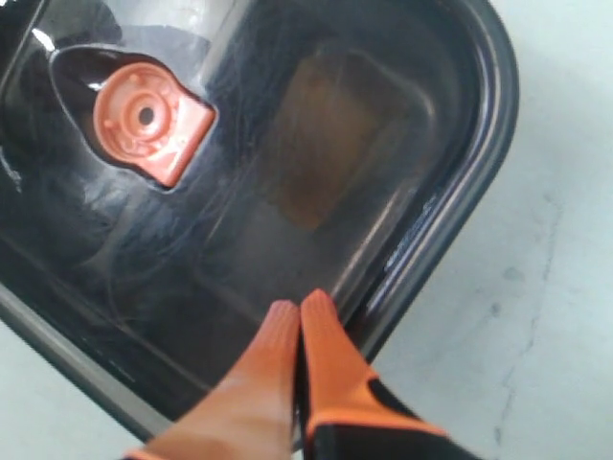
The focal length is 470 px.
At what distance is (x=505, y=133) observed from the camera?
119 millimetres

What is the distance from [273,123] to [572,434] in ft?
0.562

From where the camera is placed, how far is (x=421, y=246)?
0.409 feet

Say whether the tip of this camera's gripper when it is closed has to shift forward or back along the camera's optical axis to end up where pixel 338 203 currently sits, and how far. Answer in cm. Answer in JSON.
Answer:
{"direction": "forward", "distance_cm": 7.8}

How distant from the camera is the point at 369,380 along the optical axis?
0.266ft

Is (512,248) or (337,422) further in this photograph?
(512,248)

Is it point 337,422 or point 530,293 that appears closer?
point 337,422

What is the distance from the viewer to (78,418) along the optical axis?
236 mm

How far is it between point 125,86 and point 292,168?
8.0 cm

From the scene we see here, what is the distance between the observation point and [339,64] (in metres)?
0.198

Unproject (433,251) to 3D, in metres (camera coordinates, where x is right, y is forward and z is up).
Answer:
(0.034, 0.124, -0.011)

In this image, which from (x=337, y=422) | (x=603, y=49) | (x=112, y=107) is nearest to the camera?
(x=337, y=422)

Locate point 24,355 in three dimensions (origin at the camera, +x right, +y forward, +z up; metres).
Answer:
(-0.142, 0.241, -0.073)

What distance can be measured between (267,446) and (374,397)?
0.022 meters

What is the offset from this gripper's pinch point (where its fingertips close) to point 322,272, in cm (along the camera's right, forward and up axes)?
(0.8, 8.0, 0.5)

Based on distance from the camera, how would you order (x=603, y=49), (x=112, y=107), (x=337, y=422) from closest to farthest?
(x=337, y=422), (x=112, y=107), (x=603, y=49)

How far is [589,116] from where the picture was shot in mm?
180

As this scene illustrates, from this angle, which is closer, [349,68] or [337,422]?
[337,422]

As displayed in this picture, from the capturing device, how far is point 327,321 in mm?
102

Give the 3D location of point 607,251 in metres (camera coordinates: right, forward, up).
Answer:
(0.114, 0.180, -0.016)

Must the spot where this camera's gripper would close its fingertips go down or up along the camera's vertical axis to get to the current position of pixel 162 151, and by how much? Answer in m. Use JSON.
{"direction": "up", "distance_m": 0.048}

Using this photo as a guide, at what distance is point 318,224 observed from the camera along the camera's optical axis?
0.657ft

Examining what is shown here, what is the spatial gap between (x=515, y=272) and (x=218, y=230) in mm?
124

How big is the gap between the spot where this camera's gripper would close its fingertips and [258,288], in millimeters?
87

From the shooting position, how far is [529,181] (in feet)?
0.608

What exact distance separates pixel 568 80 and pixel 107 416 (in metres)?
0.252
